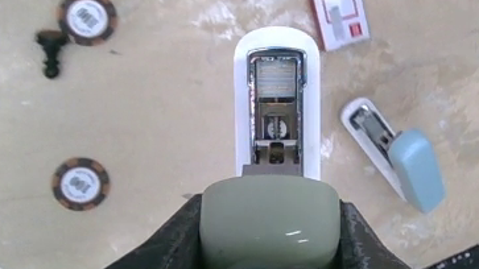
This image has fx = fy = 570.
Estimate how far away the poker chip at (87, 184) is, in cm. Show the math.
Real span ≈ 4.1 cm
Edges: (52, 184), (110, 184)
Span in pixels = 110 − 52 = 58 px
Depth = focal length × real span / span in pixels = 570 × 4.1 / 58 = 40.3 cm
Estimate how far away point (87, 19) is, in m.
0.40
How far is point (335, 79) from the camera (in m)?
0.46
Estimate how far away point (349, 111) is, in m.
0.46
